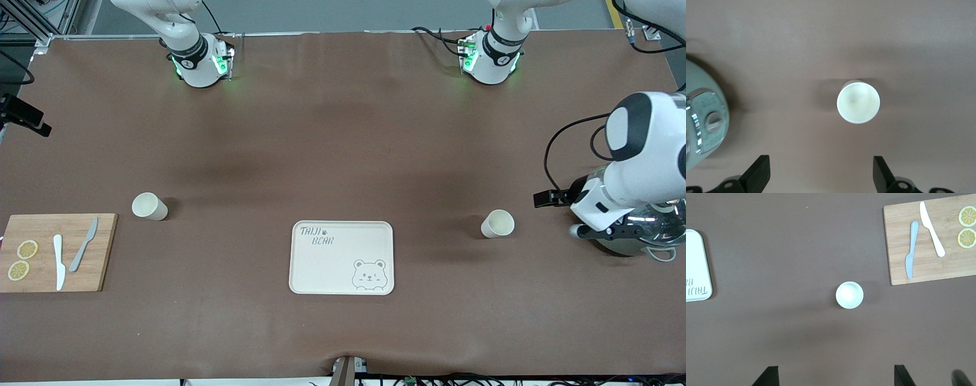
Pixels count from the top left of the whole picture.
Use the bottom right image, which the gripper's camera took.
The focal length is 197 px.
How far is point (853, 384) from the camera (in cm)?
66.6
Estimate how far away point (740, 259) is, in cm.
61.5
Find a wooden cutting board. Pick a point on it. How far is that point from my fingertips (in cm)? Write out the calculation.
Where the fingertips would meet: pixel (836, 368), depth ~ 16.4 cm
Wooden cutting board: pixel (941, 237), depth ~ 59.5 cm
Ahead = object depth - fingertip depth = 59.5 - 16.4 = 43.1 cm
Right of the fingertips ~ 29.1 cm
Down from the fingertips ~ -24.1 cm
Distance = sqrt(ahead**2 + right**2 + down**2) = sqrt(43.1**2 + 29.1**2 + (-24.1)**2) = 57.3 cm
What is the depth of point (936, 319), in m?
0.637
